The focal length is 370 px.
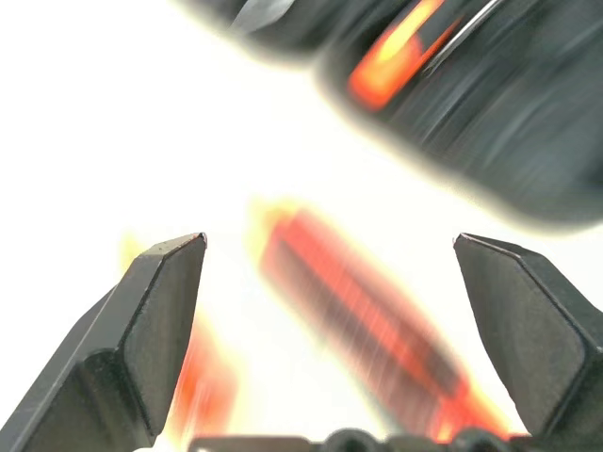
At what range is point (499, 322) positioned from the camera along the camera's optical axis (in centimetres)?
8.3

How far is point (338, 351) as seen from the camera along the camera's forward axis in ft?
0.48

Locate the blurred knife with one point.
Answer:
[364,319]

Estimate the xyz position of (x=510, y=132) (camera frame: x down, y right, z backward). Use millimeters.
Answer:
(-43, 94, -166)

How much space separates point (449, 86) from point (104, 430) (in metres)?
0.18

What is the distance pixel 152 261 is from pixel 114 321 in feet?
0.05

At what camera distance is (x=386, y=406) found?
0.14 m

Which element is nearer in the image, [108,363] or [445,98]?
[108,363]

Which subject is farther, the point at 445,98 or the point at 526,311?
the point at 445,98

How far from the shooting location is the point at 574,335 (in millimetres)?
62

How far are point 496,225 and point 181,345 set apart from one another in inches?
5.56

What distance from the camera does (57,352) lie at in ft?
0.20

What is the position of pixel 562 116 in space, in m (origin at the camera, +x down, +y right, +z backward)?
(-0.050, 0.117, -0.164)

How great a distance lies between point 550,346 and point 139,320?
73mm

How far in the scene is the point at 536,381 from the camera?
7.1 cm

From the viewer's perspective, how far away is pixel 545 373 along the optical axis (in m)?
0.07

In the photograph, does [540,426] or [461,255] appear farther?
[461,255]

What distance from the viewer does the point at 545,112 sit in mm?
166
